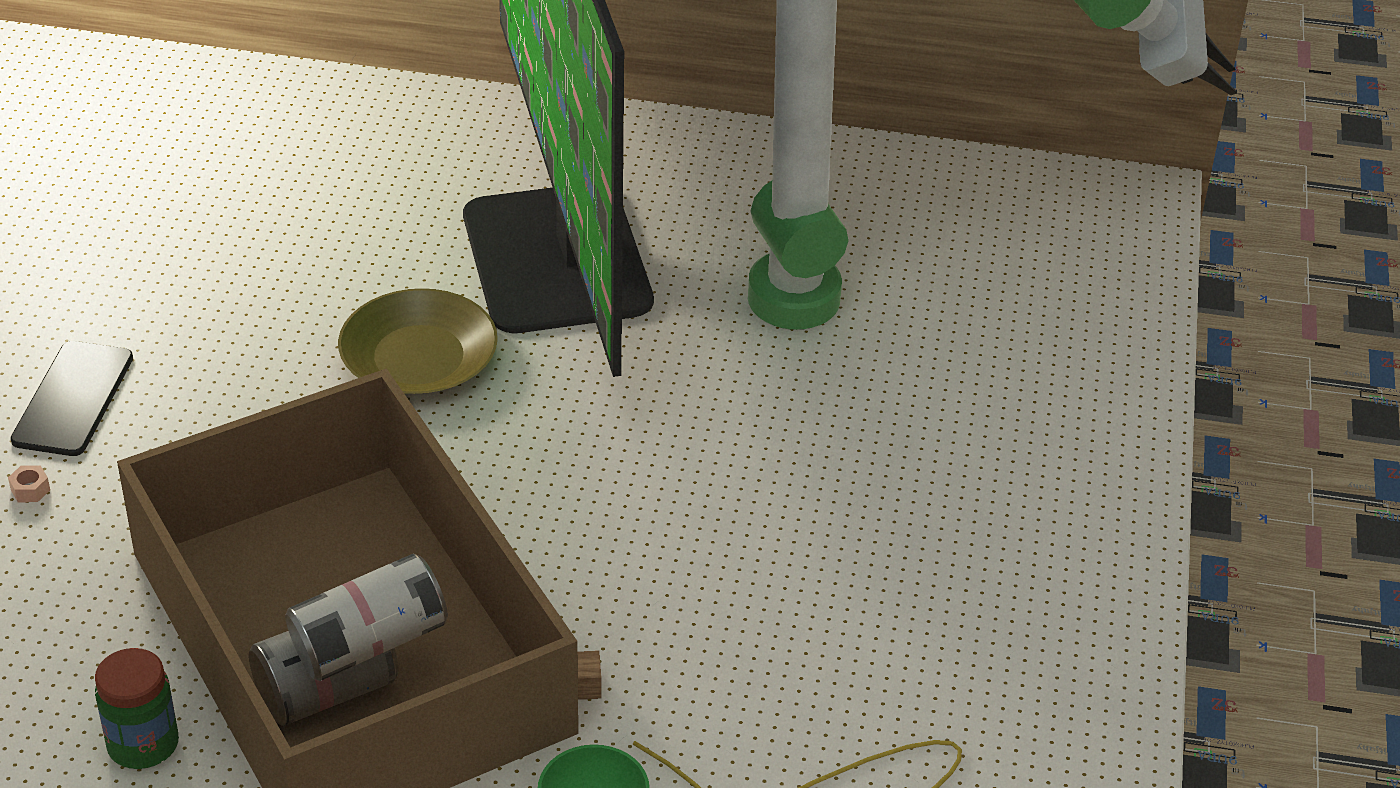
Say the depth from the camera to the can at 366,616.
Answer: 201 cm.
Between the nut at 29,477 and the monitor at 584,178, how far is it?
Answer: 59 cm.
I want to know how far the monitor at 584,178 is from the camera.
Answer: 228 cm.
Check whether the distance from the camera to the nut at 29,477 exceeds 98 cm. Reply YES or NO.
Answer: YES.
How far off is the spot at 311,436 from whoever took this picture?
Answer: 225 cm.
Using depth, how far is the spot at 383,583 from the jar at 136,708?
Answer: 23 cm.
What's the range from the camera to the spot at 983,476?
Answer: 234 cm.
